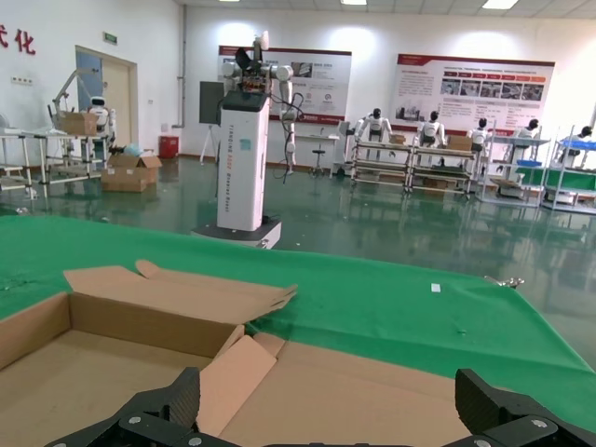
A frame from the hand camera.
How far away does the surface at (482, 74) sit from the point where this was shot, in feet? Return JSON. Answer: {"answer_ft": 19.7}
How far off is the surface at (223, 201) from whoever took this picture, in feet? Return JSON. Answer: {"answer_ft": 8.5}
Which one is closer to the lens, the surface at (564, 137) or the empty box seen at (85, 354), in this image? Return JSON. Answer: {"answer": "empty box seen at (85, 354)"}
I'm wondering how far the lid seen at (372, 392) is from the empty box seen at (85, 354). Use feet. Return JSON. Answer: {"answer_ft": 1.1}
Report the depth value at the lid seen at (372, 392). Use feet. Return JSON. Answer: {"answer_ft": 1.3}
